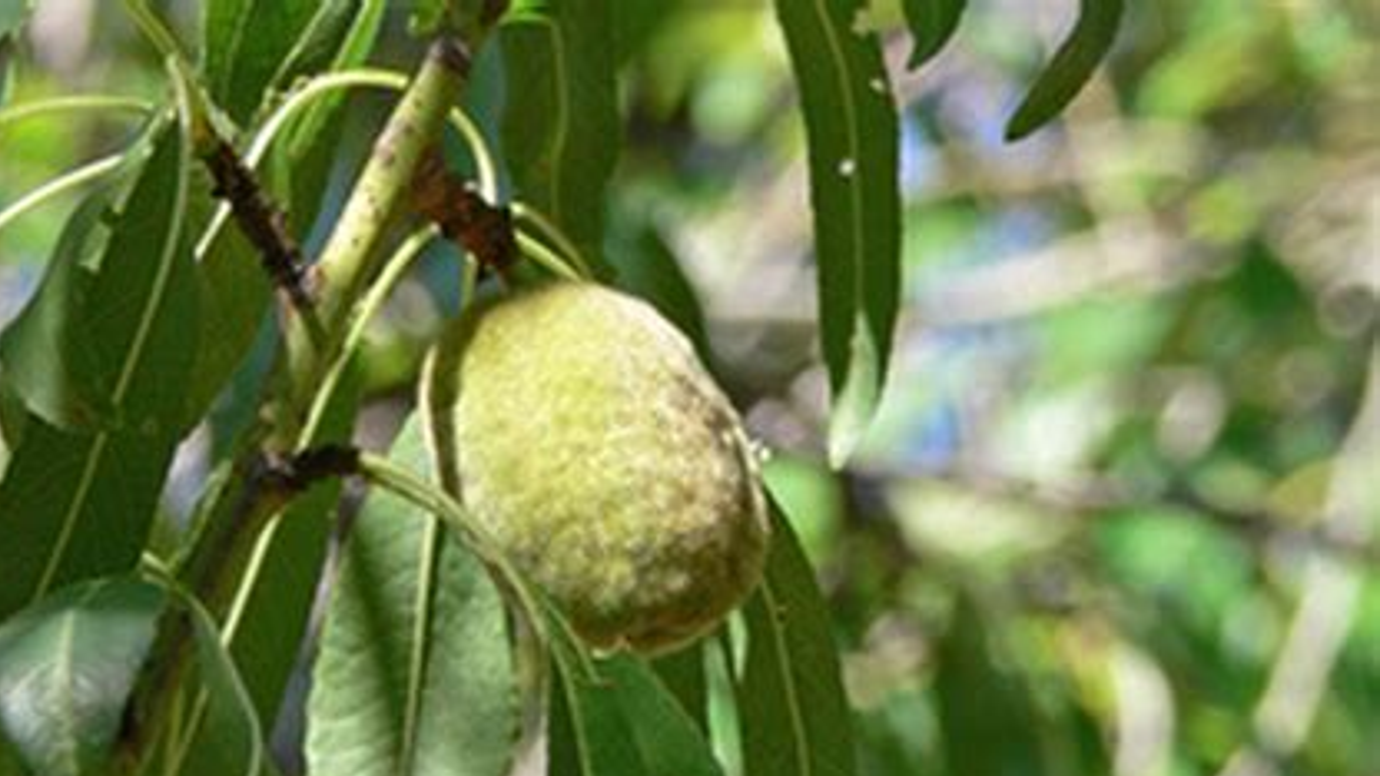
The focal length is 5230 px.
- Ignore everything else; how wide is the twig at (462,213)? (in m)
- 0.005 m
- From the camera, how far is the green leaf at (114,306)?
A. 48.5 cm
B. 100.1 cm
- A.
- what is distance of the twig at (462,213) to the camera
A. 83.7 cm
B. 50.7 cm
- B.
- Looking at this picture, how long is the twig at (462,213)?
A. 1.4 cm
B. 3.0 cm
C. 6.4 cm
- A.
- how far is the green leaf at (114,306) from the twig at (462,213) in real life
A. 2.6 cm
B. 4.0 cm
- B.
